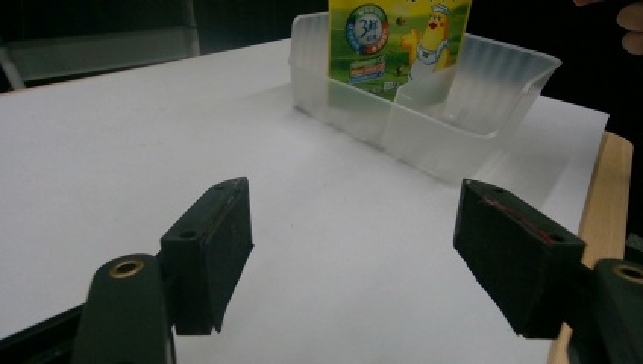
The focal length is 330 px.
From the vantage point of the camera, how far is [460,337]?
0.176 metres

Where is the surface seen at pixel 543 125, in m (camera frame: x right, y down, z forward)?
(0.276, -0.071, 0.406)

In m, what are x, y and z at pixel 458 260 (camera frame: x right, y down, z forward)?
(0.092, 0.052, 0.219)

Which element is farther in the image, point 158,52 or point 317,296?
point 158,52

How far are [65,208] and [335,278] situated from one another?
19.0 centimetres

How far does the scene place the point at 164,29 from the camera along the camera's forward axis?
62.59 inches

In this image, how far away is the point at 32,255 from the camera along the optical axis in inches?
7.57

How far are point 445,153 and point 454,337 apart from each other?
0.148m

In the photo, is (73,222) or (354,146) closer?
(73,222)

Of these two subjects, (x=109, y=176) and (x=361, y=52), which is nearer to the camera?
(x=109, y=176)

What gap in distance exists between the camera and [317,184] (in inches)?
10.63

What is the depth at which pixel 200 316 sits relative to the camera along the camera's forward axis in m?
0.070

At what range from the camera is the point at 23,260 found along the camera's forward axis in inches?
7.45

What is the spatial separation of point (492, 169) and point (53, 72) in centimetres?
175.7

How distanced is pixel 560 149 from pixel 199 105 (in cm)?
39.9

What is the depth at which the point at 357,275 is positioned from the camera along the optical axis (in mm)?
202

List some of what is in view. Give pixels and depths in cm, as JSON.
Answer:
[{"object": "bin", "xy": [455, 129], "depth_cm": 25.5}]

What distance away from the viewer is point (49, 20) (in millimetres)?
1354
